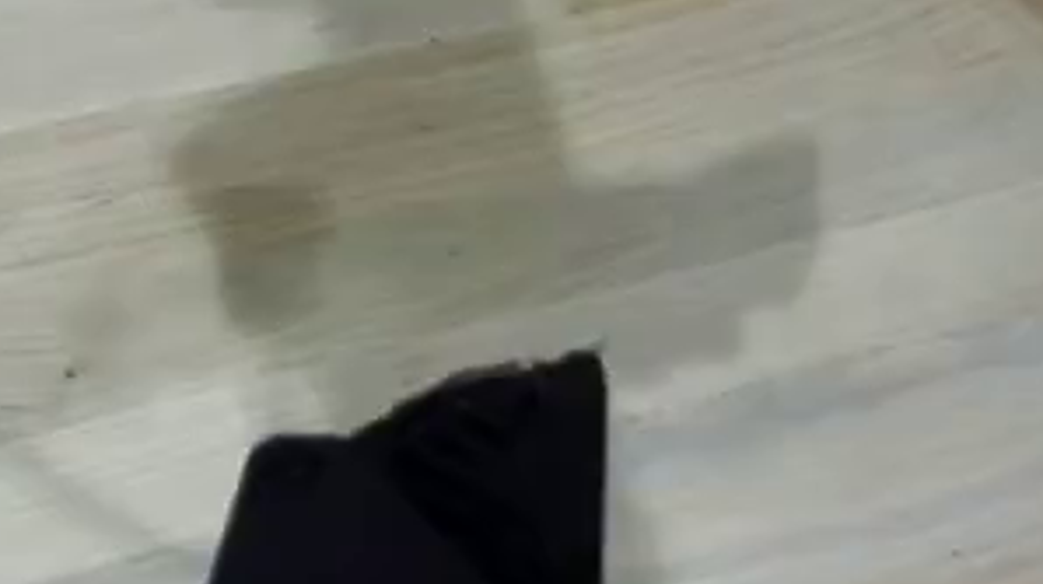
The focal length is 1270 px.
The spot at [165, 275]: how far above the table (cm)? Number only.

0.0

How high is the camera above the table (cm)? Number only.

41.2

